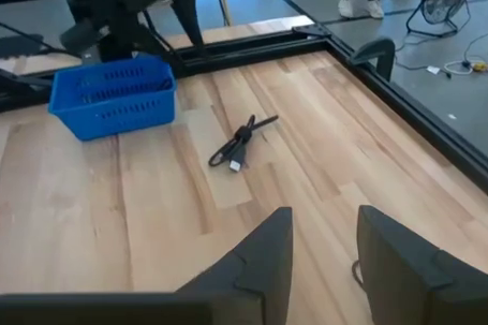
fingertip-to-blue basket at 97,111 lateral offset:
left 10.2 inches
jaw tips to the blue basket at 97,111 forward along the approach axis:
13.0 inches
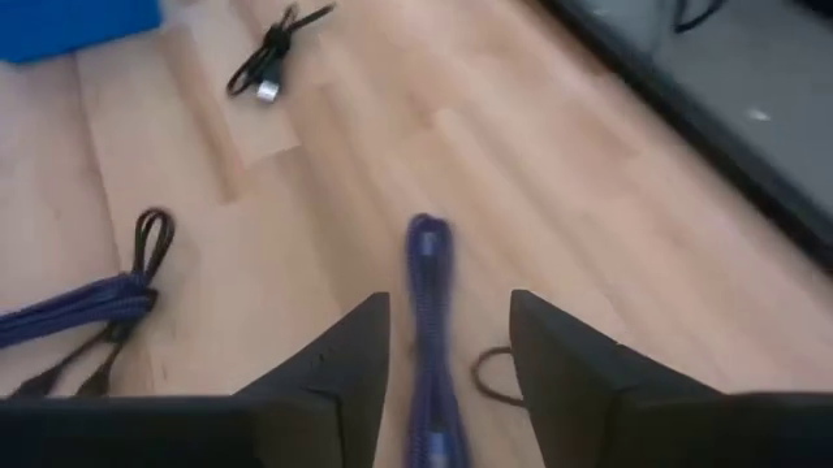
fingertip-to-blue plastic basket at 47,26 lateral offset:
left 11.5 inches
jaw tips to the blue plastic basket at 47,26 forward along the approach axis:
10.4 inches
